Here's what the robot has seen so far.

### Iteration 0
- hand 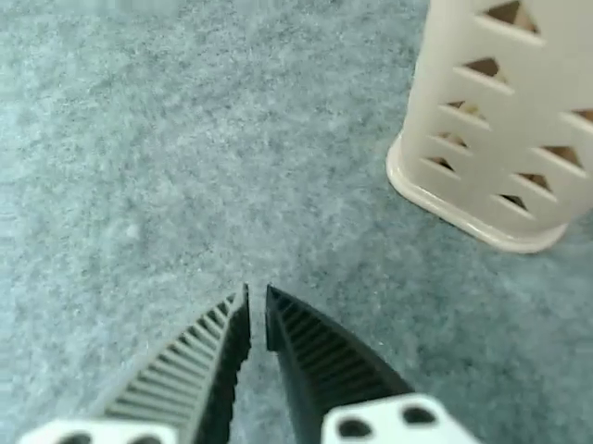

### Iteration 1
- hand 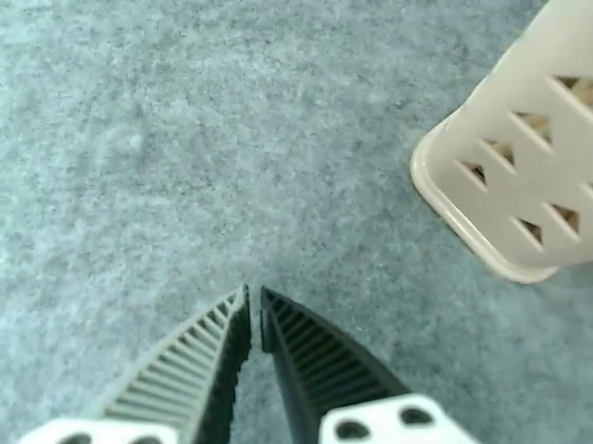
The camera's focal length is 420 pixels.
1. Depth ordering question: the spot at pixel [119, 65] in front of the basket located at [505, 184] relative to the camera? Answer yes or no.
no
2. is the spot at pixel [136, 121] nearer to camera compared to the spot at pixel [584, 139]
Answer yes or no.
no
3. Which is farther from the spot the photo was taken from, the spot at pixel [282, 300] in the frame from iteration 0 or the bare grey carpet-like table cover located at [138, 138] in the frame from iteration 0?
the bare grey carpet-like table cover located at [138, 138] in the frame from iteration 0
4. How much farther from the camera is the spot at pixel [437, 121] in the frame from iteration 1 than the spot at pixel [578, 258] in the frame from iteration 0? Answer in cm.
4.5 centimeters
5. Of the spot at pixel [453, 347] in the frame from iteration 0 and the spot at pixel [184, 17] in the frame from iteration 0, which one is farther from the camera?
the spot at pixel [184, 17] in the frame from iteration 0
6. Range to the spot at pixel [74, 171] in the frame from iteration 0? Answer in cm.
19.6 centimeters
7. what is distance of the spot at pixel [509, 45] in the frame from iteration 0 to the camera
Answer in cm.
10.2 centimeters
